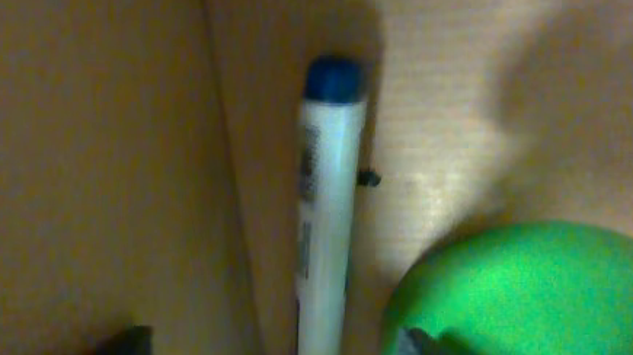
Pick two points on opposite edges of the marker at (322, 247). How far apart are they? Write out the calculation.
Physical size ≈ 1.3 cm
Edge pixels: (299, 245), (348, 250)
Size in pixels = sqrt((348 - 299)^2 + (250 - 245)^2) = 49 px
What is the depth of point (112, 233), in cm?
8.5
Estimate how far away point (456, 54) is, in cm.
11.4
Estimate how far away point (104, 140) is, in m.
0.082
